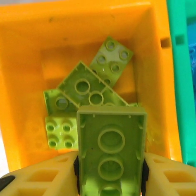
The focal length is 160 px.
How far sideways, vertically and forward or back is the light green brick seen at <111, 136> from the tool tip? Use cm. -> 0.0 to the right, 2.1 up, 0.5 back
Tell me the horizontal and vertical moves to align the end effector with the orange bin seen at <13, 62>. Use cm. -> 6.9 to the left, 4.6 up
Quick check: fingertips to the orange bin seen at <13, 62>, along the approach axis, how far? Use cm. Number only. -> 4.5
